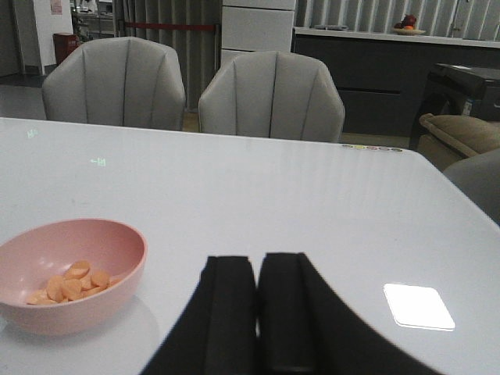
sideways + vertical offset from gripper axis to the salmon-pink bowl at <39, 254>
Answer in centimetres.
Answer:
Move the gripper 20.3 centimetres left and 12.7 centimetres down.
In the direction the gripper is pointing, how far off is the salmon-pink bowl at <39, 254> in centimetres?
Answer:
22.2 centimetres forward.
